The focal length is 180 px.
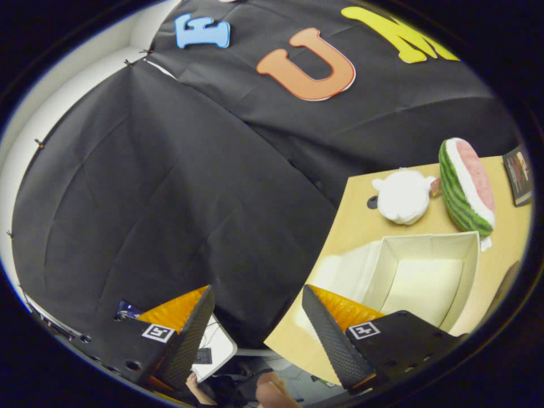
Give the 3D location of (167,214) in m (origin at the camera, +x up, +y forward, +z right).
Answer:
(-0.053, 0.732, -0.473)

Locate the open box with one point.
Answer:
(425,278)

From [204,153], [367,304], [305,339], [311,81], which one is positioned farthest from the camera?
[204,153]

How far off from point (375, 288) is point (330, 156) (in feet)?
2.256

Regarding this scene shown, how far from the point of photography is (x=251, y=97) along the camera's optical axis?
2.288 ft

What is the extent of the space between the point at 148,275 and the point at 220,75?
45.82 inches

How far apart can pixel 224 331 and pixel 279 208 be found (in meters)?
0.770

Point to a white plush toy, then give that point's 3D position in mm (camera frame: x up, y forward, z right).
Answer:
(404, 196), at (24, 371, 334)

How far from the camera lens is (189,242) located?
0.778m

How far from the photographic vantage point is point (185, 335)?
0.200 feet

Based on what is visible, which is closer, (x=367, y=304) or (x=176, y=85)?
(x=367, y=304)

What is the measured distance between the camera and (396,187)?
39.9 cm

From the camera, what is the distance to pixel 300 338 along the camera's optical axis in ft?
1.258

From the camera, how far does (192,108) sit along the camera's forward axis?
28.35 inches

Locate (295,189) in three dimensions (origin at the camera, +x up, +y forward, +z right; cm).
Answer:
(8.8, 95.9, 12.4)

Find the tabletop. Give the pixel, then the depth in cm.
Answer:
(354, 221), 59.4 cm

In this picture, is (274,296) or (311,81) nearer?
(311,81)

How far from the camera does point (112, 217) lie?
23.82 inches

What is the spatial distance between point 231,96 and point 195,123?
0.764 ft

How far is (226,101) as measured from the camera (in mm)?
764
